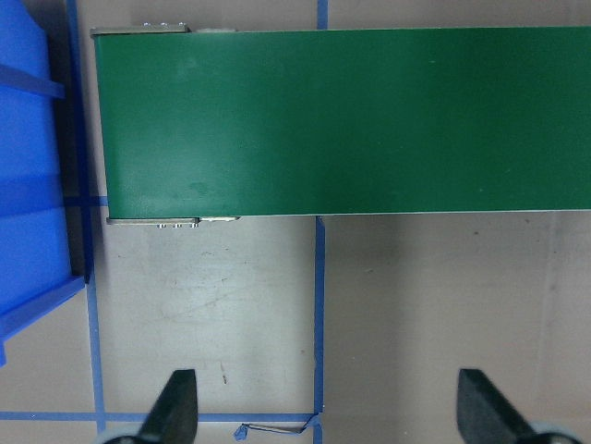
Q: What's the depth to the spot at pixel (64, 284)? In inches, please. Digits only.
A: 16.4
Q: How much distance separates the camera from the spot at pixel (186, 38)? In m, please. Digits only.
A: 0.348
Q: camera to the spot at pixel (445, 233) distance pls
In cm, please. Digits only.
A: 44.3
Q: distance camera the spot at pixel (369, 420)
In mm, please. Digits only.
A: 474
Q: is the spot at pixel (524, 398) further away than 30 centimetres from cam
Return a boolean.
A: True
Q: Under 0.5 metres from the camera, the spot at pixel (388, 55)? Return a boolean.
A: True
